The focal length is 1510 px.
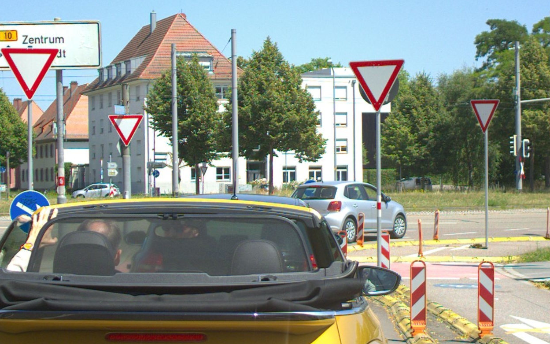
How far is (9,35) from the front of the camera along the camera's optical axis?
995 inches

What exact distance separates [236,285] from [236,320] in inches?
39.4

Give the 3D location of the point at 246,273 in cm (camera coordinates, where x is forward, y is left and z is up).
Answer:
(573, 11, -38)

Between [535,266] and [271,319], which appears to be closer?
[271,319]

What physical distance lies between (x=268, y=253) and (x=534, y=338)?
9707 millimetres

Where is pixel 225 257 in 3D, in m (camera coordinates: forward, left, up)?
(5.71, 0.19, -0.32)

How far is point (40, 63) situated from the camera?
2122 centimetres

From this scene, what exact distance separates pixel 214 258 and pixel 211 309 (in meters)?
0.94

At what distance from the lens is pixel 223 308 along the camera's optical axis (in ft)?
15.6

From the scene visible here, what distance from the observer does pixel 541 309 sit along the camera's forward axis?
18518mm

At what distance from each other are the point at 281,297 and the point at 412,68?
16.9m

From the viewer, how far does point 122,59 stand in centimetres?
2554

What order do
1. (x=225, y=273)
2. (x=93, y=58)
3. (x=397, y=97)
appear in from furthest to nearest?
(x=93, y=58)
(x=397, y=97)
(x=225, y=273)

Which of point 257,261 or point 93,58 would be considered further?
point 93,58

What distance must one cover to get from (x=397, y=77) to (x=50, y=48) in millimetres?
4929

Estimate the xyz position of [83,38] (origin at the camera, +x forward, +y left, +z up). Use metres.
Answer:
(25.48, 3.23, 2.23)

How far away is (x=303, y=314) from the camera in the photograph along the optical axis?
4.77m

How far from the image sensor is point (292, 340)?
14.7 feet

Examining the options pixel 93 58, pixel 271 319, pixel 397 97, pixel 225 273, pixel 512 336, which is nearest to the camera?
pixel 271 319

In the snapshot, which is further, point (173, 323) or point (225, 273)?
point (225, 273)

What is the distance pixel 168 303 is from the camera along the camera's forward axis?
4684 mm

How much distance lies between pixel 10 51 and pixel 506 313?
10.9 metres

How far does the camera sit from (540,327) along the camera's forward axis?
1616cm
